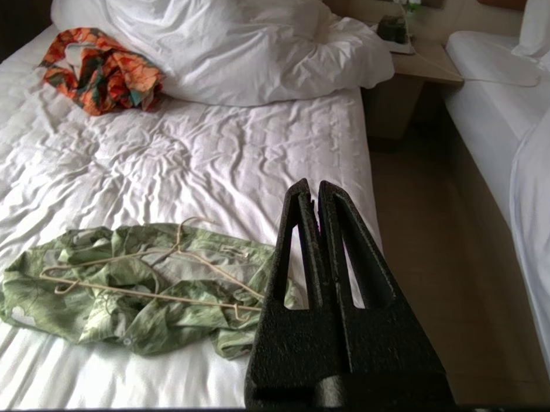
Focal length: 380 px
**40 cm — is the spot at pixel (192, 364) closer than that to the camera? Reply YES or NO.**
NO

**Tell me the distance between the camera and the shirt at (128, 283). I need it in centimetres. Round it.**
63

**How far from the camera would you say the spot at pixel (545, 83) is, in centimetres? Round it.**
146

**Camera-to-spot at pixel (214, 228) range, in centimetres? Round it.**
80

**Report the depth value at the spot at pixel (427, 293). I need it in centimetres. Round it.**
145

